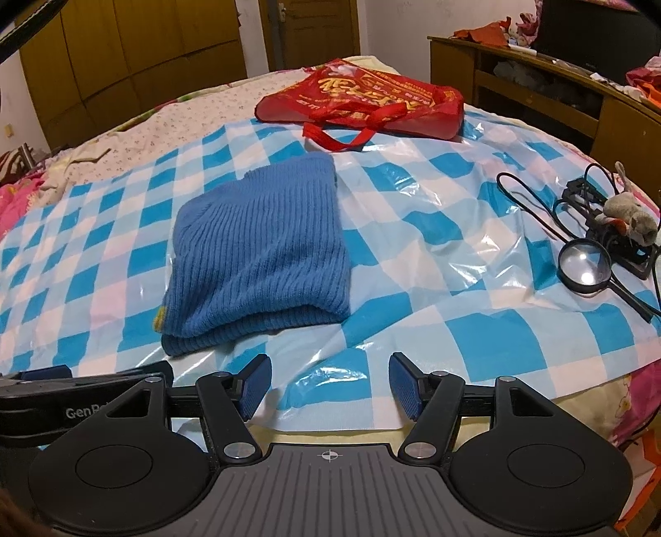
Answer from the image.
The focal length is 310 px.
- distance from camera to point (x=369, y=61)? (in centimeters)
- The estimated depth of point (x=369, y=61) from the camera is 103.9cm.
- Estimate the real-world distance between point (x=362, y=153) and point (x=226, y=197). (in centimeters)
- In the real scene, point (x=362, y=153) and point (x=226, y=197) are separated by 20.7cm, point to point.
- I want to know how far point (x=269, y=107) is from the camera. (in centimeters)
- Relative to the camera, point (x=269, y=107) sits at a depth of 53.5cm.
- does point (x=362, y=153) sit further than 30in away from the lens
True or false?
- false
